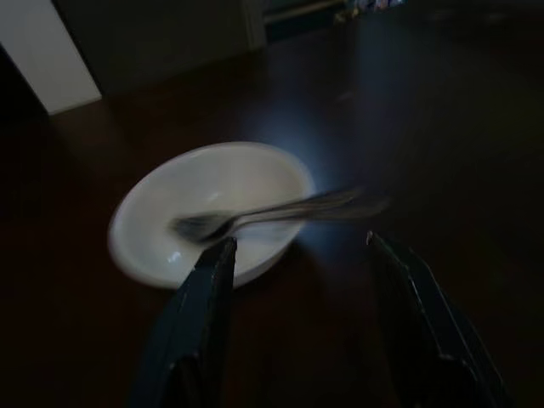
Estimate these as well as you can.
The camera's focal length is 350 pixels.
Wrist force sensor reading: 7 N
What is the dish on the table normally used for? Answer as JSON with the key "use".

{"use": "holding food"}

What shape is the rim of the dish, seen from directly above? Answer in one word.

Round

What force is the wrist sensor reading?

7 N

Is it the spot at (348, 153) or the bowl at pixel (208, 208) that's closer to the camera? Tell me briefly.

The bowl at pixel (208, 208) is closest.

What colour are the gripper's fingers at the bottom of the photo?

Black or very dark

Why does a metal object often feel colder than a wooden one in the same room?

Metal conducts heat away from your skin faster than wood does.

